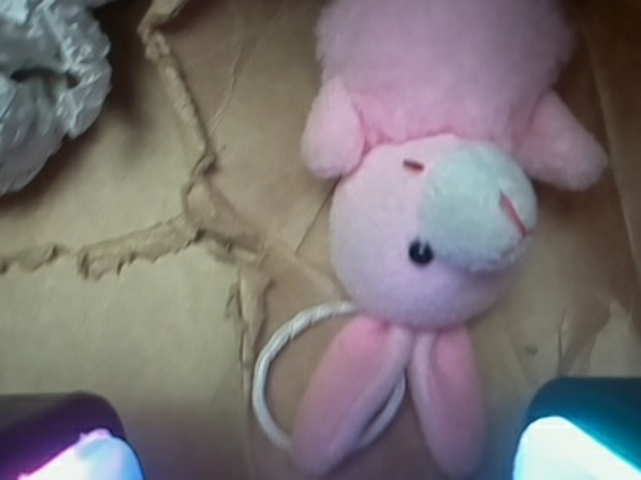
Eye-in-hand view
From this vantage point, how far off is the bunny @ 441,175?
=> It's about 85 mm away.
how far away is the bunny @ 441,175 from the spot at pixel 380,397
=> Around 41 mm, point to point.
Next, the distance between the spot at pixel 375,123 and the spot at pixel 411,3.
=> That's roughly 22 mm.
What's the range from the camera to the spot at pixel 411,3?
=> Around 90 mm.
